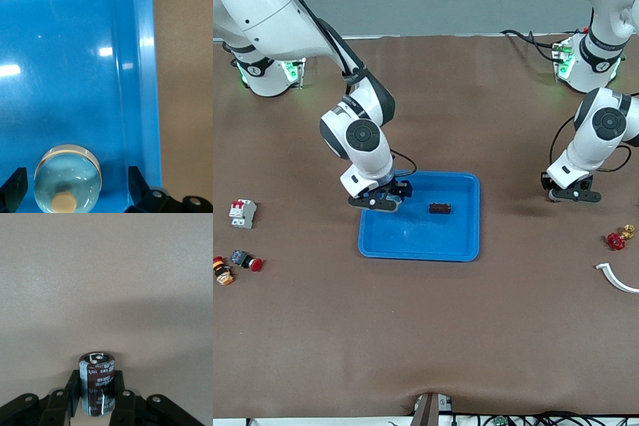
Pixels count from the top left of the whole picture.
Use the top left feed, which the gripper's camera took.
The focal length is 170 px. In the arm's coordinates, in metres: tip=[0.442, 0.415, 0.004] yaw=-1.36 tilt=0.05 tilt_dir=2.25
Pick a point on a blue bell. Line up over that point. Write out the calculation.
Blue bell: at (67, 179)
Where the gripper would land: (77, 169)
Offset right in the picture ≈ -0.005 m
Offset up in the picture ≈ 0.004 m
Picture right, in the arm's axes = (cos(yaw), sin(yaw)) = (cos(-1.36), sin(-1.36)) = (0.209, -0.978)
Picture up, in the arm's axes = (-sin(yaw), cos(yaw)) = (0.978, 0.209)
Move = offset right × picture right + offset up × picture up = -0.005 × (0.209, -0.978) + 0.004 × (0.978, 0.209) = (0.003, 0.006) m
New position = tip + move = (0.442, 0.415) + (0.003, 0.006) = (0.445, 0.421) m
Distance to move = √(0.003² + 0.006²) = 0.007 m
Lined up to begin with (within 0.02 m)? 0.007 < 0.02, so yes
